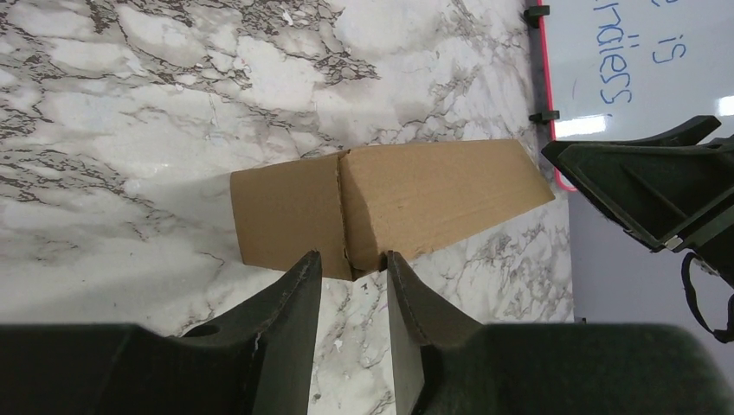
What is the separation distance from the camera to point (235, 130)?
211 mm

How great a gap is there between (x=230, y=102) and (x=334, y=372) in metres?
0.190

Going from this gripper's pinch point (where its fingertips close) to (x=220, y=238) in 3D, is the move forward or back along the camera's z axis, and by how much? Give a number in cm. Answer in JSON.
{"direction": "forward", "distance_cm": 5.4}

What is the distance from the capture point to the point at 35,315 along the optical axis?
146 millimetres

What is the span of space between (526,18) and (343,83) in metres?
0.429

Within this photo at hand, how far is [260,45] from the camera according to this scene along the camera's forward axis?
224 mm

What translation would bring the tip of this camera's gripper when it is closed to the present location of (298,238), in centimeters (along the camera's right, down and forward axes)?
(-2.6, -0.7, 2.5)

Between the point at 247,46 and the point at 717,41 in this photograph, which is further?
the point at 717,41

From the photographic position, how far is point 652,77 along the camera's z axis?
556 millimetres

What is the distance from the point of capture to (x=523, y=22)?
1.832 feet

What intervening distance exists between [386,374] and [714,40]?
26.41 inches

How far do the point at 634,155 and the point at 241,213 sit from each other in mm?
243

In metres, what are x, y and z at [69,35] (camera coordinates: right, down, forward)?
(-0.126, -0.074, 0.156)

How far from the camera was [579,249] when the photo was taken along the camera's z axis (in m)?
0.739

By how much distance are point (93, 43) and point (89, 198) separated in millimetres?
68

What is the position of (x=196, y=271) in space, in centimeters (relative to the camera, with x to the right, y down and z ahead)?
(-9.0, 3.1, 19.3)

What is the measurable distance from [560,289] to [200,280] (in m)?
0.653

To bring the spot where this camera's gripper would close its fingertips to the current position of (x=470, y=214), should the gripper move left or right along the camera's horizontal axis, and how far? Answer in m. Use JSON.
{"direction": "right", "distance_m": 0.060}

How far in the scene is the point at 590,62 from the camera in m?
0.556

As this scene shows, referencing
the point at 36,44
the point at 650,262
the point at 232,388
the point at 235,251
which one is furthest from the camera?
the point at 650,262

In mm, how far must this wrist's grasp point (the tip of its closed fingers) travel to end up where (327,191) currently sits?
30

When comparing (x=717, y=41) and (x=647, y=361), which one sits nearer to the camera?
(x=647, y=361)

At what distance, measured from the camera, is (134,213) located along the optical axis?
17.2 centimetres

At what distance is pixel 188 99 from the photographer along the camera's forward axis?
0.192m

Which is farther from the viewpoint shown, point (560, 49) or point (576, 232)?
point (576, 232)

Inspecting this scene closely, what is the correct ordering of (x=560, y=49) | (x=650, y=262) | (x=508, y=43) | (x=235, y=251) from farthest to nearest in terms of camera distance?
(x=650, y=262)
(x=560, y=49)
(x=508, y=43)
(x=235, y=251)

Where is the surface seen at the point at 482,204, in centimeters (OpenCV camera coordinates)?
(6.2, -0.4, 20.9)
